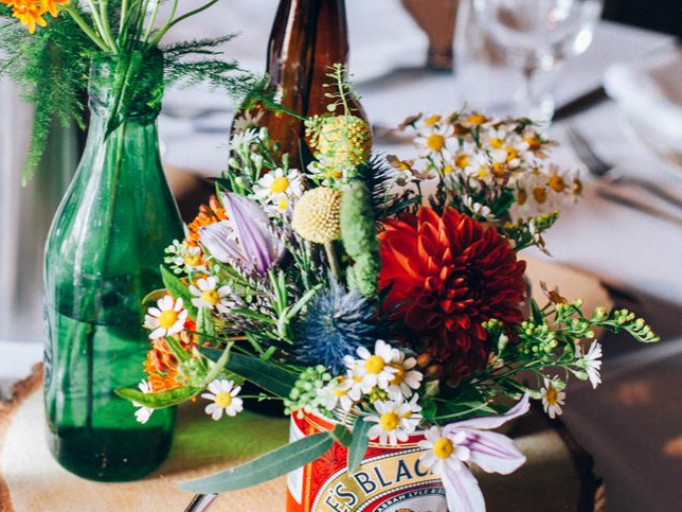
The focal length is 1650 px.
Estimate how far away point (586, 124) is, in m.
1.185
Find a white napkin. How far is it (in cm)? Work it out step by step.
Pixel: (257, 15)
Edges: (175, 28), (427, 36)
Size in the image = √((427 - 175)² + (36 - 28)²) = 252 px
Physical size ≈ 18.7 cm
Distance from the camera = focal length · physical size / size in the image = 1650 · 18.7 / 252 = 122.4 cm
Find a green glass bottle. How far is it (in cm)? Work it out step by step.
Pixel: (108, 284)
Edges: (92, 478), (114, 58)
Size in the image = √((114 - 92)² + (478 - 58)²) = 421 px
Physical size ≈ 19.2 cm
Distance from the camera = focal length · physical size / size in the image = 1650 · 19.2 / 421 = 75.2 cm
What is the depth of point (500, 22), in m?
1.159
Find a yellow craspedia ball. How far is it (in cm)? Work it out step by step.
Pixel: (343, 140)
Edges: (313, 135), (371, 145)
Size in the image = √((371 - 313)² + (145 - 135)²) = 59 px
Physical size ≈ 2.3 cm
Distance from the camera = focal length · physical size / size in the image = 1650 · 2.3 / 59 = 64.3 cm
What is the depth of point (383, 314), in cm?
65.3
